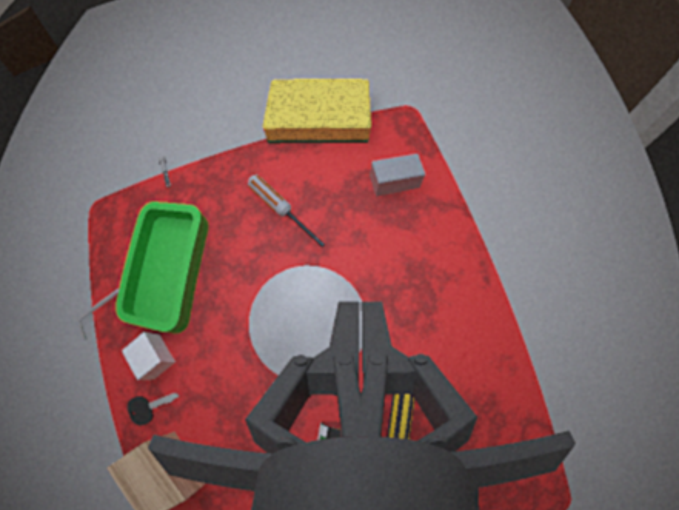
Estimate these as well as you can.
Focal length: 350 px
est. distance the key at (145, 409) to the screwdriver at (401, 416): 226 millimeters.
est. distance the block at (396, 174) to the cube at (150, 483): 333 millimeters.
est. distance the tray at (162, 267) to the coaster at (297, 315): 140 millimeters.
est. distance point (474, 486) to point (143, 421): 295 millimeters.
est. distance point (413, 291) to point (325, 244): 89 millimeters.
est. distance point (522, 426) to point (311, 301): 224 millimeters.
